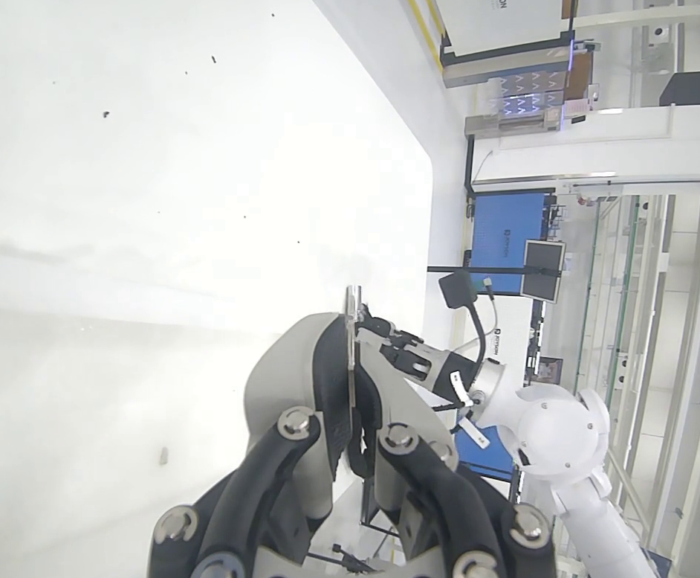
What's the z-distance of the point at (643, 498) from the camera in cm? Just the number.

372.0

By what amount is the point at (511, 42) deeper than the point at (39, 553) in cm? Just the number.

291.0

Camera-to-point at (594, 278) range in cm? Just the number.

431.4

I'd like to know how much farther the point at (53, 222) is than the point at (533, 554) from where the camera is. Use cm. Just the number.

11.9

